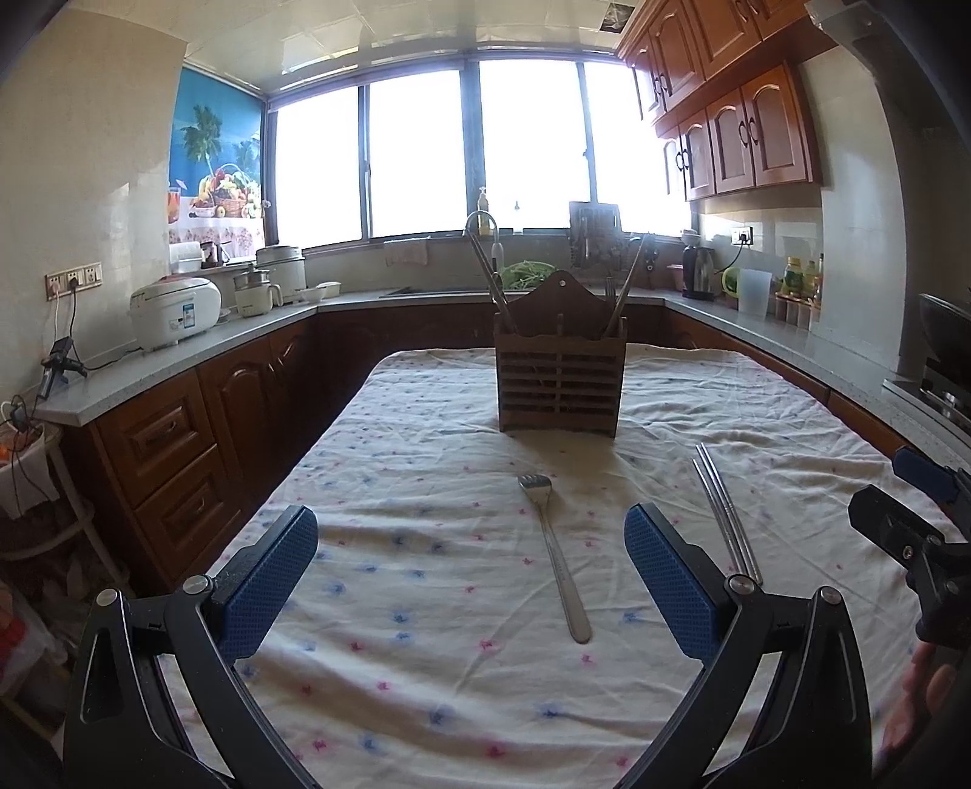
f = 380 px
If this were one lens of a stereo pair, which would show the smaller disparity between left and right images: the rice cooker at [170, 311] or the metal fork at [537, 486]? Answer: the rice cooker
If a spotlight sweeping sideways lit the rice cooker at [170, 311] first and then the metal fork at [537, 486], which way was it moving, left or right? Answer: right
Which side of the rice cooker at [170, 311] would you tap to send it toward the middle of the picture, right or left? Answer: left
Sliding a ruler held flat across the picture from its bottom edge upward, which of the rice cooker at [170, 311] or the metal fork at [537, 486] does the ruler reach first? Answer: the metal fork
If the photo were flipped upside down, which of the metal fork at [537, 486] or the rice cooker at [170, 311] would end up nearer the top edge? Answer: the metal fork
